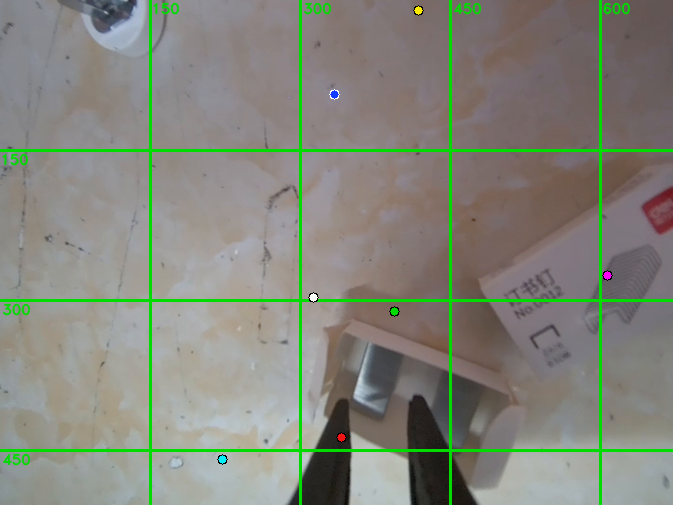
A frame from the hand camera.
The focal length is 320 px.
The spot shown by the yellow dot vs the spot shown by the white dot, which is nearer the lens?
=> the spot shown by the yellow dot
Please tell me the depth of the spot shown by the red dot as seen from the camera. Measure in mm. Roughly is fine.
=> approximately 80 mm
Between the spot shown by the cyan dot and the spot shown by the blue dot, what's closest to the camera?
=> the spot shown by the blue dot
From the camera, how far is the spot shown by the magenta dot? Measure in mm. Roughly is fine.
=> approximately 73 mm
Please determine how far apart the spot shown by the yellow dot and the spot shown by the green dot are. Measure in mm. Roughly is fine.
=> approximately 89 mm
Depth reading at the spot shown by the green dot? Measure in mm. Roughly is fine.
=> approximately 110 mm
